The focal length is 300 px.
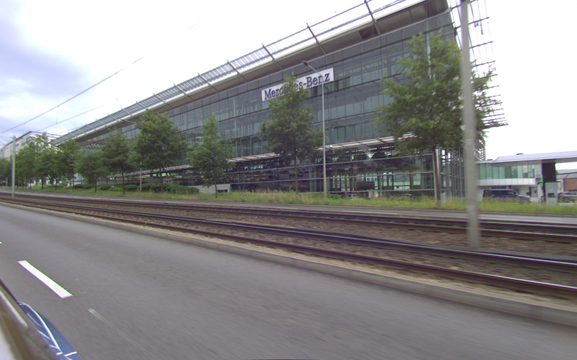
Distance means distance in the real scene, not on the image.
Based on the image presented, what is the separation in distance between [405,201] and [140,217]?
18.0 metres

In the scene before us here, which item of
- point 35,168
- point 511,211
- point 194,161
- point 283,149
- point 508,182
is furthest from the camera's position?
point 35,168

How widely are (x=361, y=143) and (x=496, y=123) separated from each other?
706 inches

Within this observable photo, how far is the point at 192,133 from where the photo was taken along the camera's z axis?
6296 centimetres

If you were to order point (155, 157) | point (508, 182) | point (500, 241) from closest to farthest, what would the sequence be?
point (500, 241)
point (155, 157)
point (508, 182)

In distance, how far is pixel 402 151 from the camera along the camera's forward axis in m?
23.3

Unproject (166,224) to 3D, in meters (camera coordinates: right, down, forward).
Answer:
(-4.84, 1.83, 12.31)

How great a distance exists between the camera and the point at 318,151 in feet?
97.3

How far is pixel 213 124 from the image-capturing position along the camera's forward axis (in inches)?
1331

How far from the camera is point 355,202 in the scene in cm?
2363

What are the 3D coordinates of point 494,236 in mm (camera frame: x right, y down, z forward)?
(5092, 1355, 7260)

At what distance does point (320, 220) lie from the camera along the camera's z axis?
10.7 metres

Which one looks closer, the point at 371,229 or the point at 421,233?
the point at 421,233

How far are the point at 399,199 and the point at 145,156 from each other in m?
35.8

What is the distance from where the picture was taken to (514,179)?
4494cm

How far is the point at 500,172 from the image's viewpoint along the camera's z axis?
149 feet

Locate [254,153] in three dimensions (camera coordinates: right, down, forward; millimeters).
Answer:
(-4993, -4223, 50325)

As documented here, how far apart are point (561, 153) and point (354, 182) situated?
29.0m

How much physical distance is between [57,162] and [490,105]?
73616mm

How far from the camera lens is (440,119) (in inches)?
817

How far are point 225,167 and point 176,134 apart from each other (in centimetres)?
1239

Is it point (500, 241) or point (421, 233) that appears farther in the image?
point (421, 233)

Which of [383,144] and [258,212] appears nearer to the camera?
[258,212]
